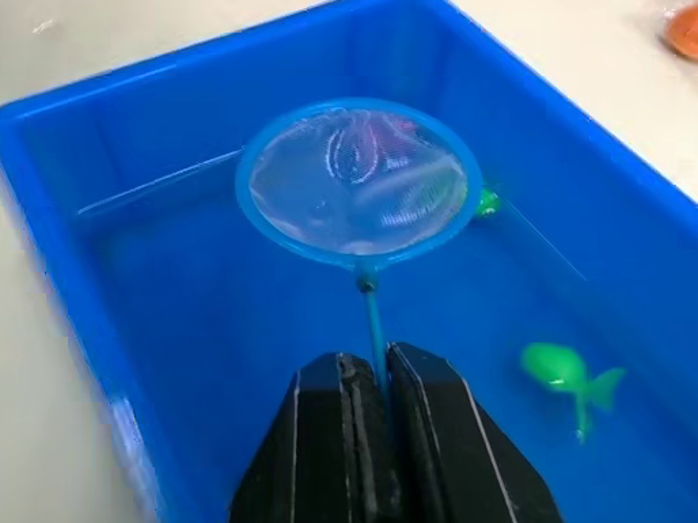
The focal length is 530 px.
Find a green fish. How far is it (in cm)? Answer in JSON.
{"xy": [556, 366], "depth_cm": 18.9}
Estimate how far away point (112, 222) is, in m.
0.24
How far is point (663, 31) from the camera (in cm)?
36.0
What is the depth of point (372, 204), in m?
0.16
